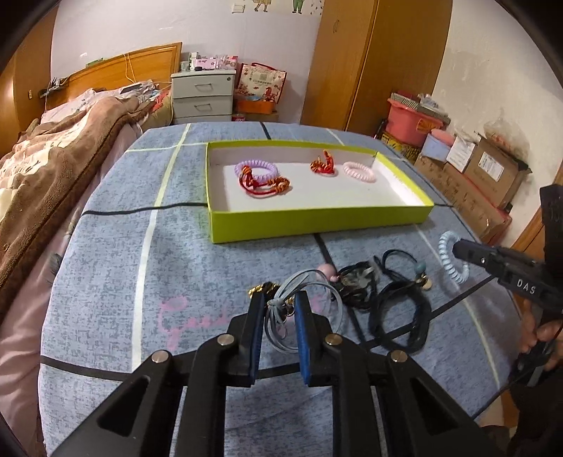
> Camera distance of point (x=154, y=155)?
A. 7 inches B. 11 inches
B
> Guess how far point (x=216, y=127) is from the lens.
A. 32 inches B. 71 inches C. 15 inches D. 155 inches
C
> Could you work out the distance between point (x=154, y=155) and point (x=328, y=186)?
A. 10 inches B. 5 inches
A
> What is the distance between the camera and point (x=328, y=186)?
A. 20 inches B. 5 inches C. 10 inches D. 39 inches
C
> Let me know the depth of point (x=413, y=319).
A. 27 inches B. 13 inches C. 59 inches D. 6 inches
D
